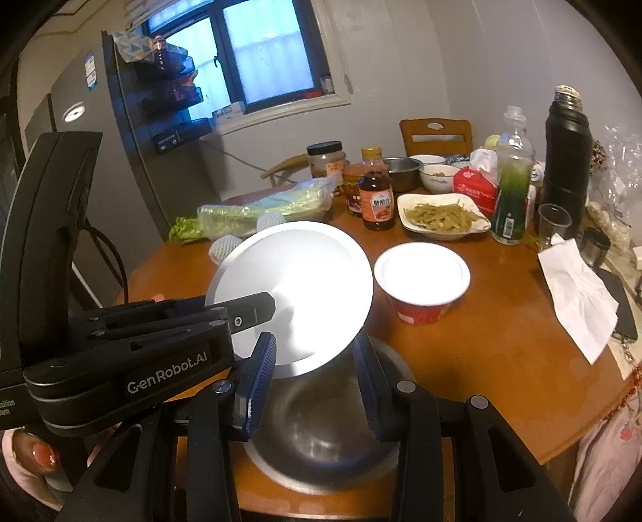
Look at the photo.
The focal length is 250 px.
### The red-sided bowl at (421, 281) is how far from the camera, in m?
Close to 0.279 m.

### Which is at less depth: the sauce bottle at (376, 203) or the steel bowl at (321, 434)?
The steel bowl is closer to the camera.

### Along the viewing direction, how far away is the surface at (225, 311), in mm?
Approximately 114 mm.

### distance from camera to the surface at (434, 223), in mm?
It's 390 mm away.

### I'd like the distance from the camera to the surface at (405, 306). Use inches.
The depth is 9.7 in.

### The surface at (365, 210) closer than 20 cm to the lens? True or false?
false

